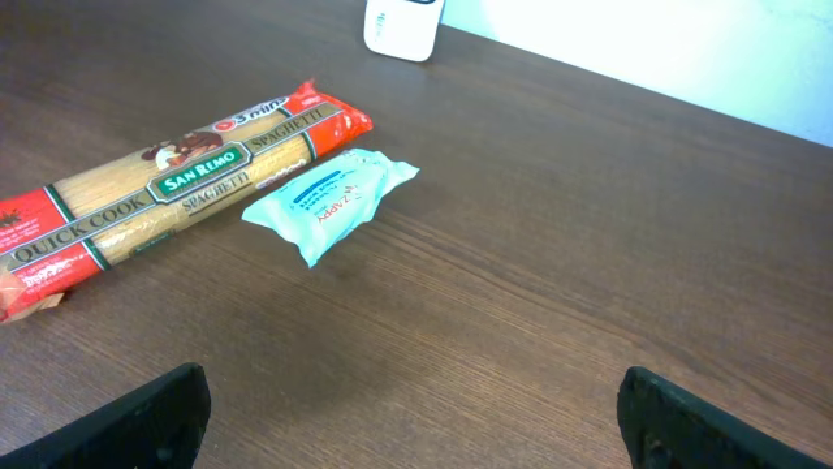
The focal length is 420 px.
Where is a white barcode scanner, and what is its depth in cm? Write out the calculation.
Position in the image: (404, 34)
Endpoints: (365, 30), (436, 30)
Size in pixels = 436 − 365 = 71 px
Physical size ≈ 9.1 cm
Depth = focal length × physical size ÷ size in pixels = 420 × 9.1 ÷ 71 = 53.8 cm
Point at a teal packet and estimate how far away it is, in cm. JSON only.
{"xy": [326, 202], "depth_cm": 32.5}
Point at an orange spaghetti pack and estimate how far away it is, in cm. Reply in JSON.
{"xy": [87, 220], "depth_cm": 29.0}
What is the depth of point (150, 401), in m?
0.074
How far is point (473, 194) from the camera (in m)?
0.404
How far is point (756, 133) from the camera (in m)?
0.550
